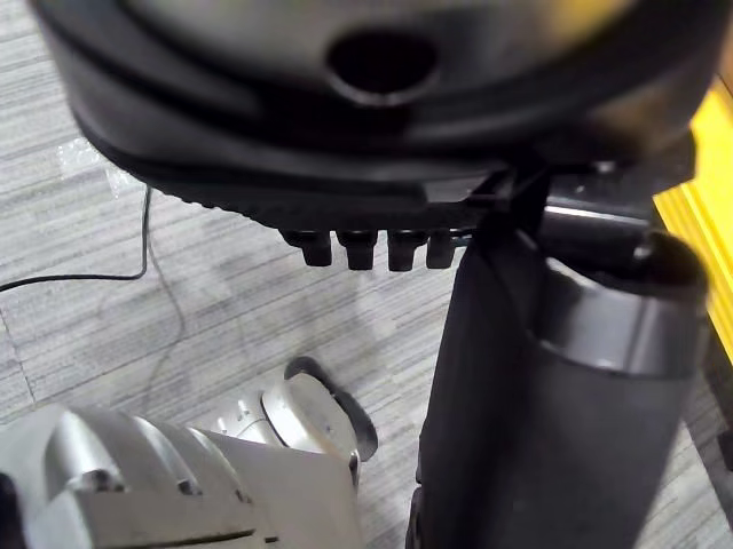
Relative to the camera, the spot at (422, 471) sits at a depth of 8 centimeters.
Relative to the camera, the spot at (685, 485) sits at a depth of 67 centimeters.
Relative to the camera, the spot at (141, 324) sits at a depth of 53 centimeters.
